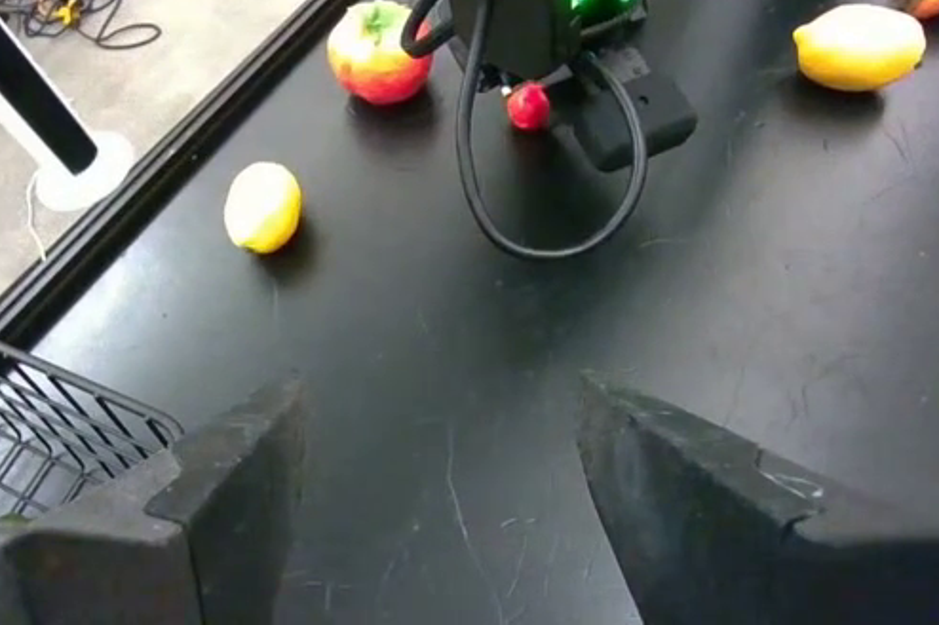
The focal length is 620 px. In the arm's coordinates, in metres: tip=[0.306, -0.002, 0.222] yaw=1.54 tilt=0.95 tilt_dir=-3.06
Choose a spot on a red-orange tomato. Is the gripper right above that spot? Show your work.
Red-orange tomato: pixel (379, 73)
Going straight down, the gripper lands at: (481, 589)
Error right in the image ≈ -0.046 m
Error up in the image ≈ 0.340 m
Image right, in the arm's axes = (cos(yaw), sin(yaw)) = (cos(1.54), sin(1.54)) = (0.031, 1.000)
Image up, in the arm's axes = (-sin(yaw), cos(yaw)) = (-1.000, 0.031)
Move = error right * image right + error up * image up = -0.046 * (0.031, 1.000) + 0.340 * (-1.000, 0.031) = (-0.341, -0.035) m
Target = tip + move = (0.306, -0.002) + (-0.341, -0.035) = (-0.035, -0.037) m
Length of the move = sqrt((-0.341)^2 + (-0.035)^2) = 0.343 m
Lined up (within 0.02 m)? 0.343 >= 0.02, so no
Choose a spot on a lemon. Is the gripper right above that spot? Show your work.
Lemon: pixel (862, 46)
Going straight down, the gripper lands at: (481, 589)
Error right in the image ≈ 0.269 m
Error up in the image ≈ 0.303 m
Image right, in the arm's axes = (cos(yaw), sin(yaw)) = (cos(1.54), sin(1.54)) = (0.031, 1.000)
Image up, in the arm's axes = (-sin(yaw), cos(yaw)) = (-1.000, 0.031)
Move = error right * image right + error up * image up = 0.269 * (0.031, 1.000) + 0.303 * (-1.000, 0.031) = (-0.295, 0.278) m
Target = tip + move = (0.306, -0.002) + (-0.295, 0.278) = (0.011, 0.276) m
Length of the move = sqrt((-0.295)^2 + 0.278^2) = 0.405 m
Lined up (within 0.02 m)? 0.405 >= 0.02, so no
